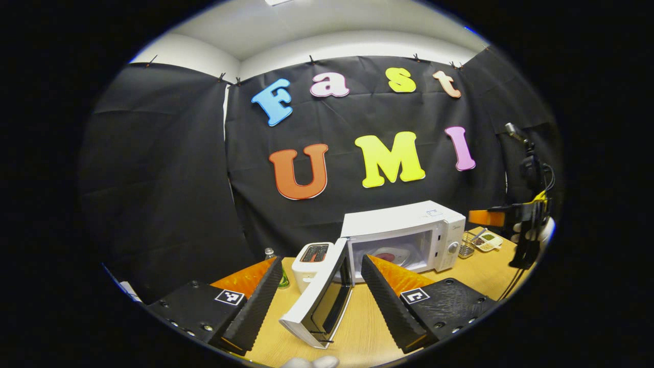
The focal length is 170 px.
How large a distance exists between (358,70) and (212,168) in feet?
3.45

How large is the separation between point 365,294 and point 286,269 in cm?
36.9

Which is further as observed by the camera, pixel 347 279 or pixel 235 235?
pixel 235 235

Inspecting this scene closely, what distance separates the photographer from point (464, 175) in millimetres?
680

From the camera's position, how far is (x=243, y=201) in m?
0.79

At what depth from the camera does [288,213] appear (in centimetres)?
78.0

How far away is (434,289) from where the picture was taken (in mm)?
61

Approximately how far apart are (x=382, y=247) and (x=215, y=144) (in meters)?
0.98

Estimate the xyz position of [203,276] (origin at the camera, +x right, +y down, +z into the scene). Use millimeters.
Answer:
(-598, 500, 508)

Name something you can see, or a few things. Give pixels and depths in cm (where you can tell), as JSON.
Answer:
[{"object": "divided dish", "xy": [488, 241]}, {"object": "white toaster", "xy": [314, 255], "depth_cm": 48.1}, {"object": "green bottle", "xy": [284, 279]}, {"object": "white microwave", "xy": [403, 230], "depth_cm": 39.6}, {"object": "wire basket", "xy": [466, 249]}]

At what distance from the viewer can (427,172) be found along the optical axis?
0.73 metres

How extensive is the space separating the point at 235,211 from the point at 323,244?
0.53 m

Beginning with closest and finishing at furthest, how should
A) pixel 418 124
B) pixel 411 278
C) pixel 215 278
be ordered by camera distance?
1. pixel 411 278
2. pixel 215 278
3. pixel 418 124

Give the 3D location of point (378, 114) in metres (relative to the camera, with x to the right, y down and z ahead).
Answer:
(0.281, -0.434, 0.759)

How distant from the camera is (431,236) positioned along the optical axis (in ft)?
1.30

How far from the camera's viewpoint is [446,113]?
68.9 centimetres

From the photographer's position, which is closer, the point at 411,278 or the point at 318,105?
the point at 411,278

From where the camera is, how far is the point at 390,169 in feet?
2.50
